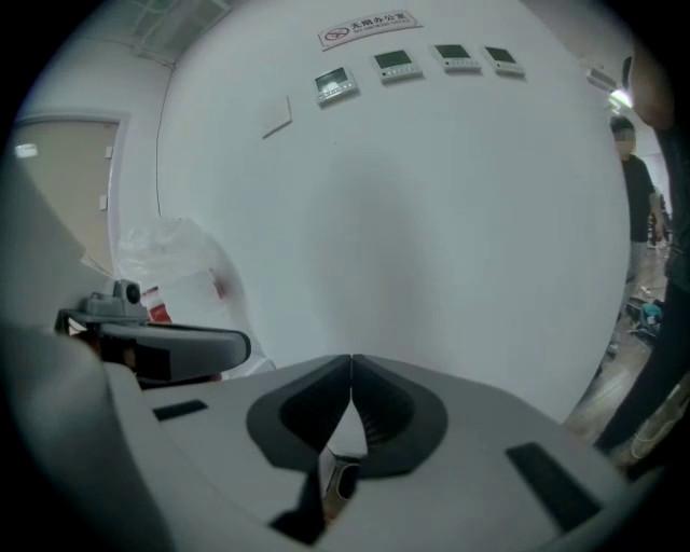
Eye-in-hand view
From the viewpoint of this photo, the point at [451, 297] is 27cm away.
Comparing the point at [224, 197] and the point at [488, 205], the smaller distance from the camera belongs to the point at [488, 205].
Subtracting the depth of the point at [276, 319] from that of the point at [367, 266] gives -10cm.
